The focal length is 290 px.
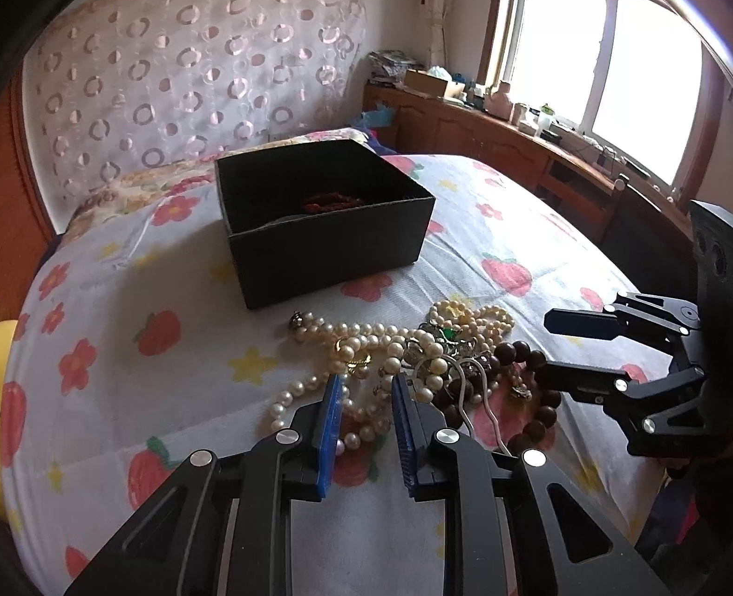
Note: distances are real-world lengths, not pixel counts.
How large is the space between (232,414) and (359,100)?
2.306 metres

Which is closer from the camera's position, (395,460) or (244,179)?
(395,460)

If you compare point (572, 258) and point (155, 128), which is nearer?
point (572, 258)

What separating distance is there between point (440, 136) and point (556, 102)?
0.823m

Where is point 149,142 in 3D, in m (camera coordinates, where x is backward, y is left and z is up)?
(-1.224, 1.370, 1.005)

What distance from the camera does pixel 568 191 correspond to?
96.5 centimetres

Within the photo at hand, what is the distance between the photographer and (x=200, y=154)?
59.63 inches

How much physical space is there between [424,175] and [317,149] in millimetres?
162

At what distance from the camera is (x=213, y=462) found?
0.059 m

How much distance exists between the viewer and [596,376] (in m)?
0.104

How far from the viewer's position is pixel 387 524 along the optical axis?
0.095 m

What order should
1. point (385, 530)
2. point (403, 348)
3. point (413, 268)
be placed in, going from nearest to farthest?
point (385, 530), point (403, 348), point (413, 268)

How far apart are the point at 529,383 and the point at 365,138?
1.326 meters

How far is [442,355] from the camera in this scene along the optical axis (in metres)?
0.143

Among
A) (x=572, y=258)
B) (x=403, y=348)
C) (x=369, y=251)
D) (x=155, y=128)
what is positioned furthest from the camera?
(x=155, y=128)

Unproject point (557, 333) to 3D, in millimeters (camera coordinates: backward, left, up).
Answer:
(-162, -129, -23)

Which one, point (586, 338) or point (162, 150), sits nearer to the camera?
point (586, 338)

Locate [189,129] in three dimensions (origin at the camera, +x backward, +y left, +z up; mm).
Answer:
(-1345, 1133, 1096)

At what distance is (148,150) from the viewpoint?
1.251 meters

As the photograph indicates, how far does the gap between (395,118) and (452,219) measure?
5.860 feet

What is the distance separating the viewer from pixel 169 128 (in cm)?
125.2

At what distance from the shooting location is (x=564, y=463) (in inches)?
4.46

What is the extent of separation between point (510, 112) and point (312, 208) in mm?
1656
